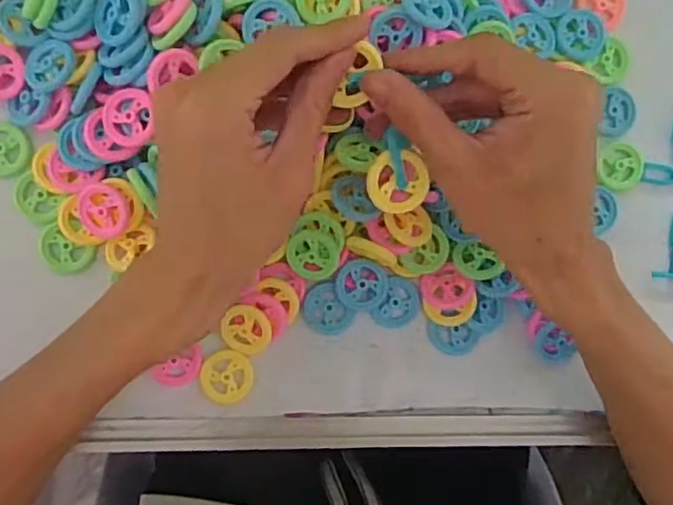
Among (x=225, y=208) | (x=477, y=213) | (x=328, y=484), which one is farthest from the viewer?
(x=328, y=484)

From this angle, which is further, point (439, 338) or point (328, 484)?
point (328, 484)

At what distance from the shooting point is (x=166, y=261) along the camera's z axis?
0.828ft

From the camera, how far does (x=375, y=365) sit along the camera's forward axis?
14.18 inches

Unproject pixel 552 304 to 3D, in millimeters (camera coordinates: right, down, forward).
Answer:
(98, 23, 284)

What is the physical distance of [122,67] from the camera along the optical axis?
315mm

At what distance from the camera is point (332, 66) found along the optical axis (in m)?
0.252

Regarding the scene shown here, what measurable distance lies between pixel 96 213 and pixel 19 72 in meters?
0.086

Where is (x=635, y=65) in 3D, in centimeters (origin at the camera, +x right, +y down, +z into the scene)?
(19.5, -12.2, 41.4)

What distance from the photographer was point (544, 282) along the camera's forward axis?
0.281 meters

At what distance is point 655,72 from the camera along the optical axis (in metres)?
0.407

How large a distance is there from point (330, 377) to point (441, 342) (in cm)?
6.8

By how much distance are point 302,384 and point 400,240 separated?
3.96 inches

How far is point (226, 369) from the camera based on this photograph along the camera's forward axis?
0.350 m

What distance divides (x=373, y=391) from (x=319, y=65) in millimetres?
192

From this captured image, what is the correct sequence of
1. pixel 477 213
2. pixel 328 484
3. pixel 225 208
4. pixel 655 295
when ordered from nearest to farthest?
pixel 225 208, pixel 477 213, pixel 655 295, pixel 328 484

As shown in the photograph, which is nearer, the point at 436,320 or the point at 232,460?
the point at 436,320

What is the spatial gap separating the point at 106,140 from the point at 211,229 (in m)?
0.116

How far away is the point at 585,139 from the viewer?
248mm

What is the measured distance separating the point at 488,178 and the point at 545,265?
4.8 centimetres

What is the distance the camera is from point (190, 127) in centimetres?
22.4

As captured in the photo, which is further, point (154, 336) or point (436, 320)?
point (436, 320)

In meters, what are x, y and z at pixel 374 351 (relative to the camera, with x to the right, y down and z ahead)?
(0.022, 0.057, 0.360)
